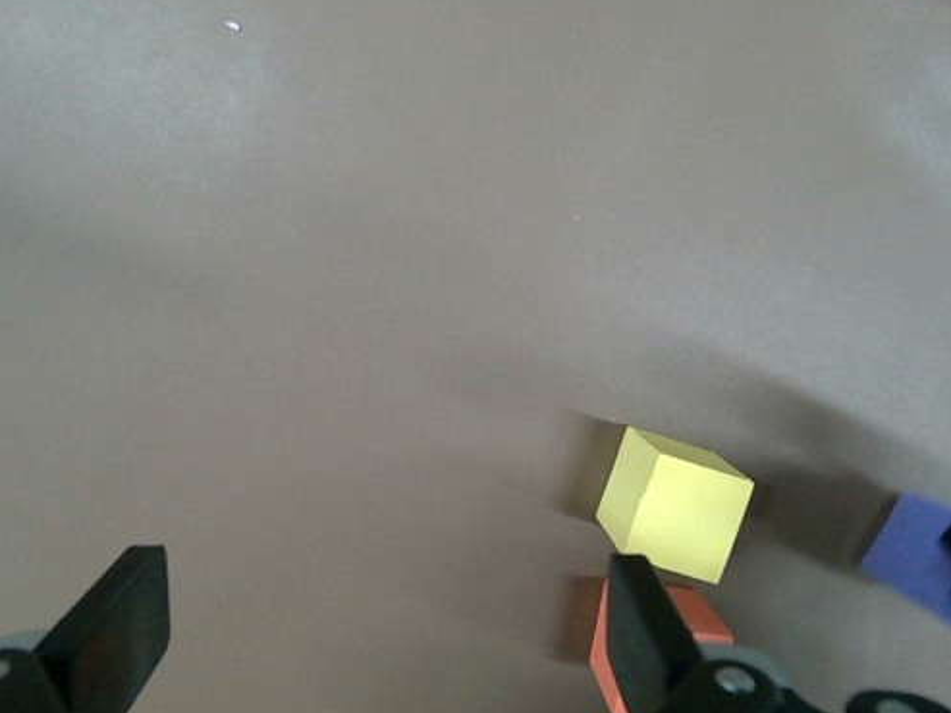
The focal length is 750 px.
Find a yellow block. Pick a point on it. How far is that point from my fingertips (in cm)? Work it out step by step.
Where the fingertips would meet: at (389, 591), depth ~ 16.4 cm
Yellow block: at (676, 503), depth ~ 42.0 cm
Ahead = object depth - fingertip depth = 42.0 - 16.4 = 25.6 cm
Right of the fingertips ~ 14.5 cm
Down from the fingertips ~ 4.8 cm
Distance = sqrt(ahead**2 + right**2 + down**2) = sqrt(25.6**2 + 14.5**2 + 4.8**2) = 29.8 cm
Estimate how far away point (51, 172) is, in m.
0.44
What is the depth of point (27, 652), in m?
0.11
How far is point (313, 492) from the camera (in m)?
0.47
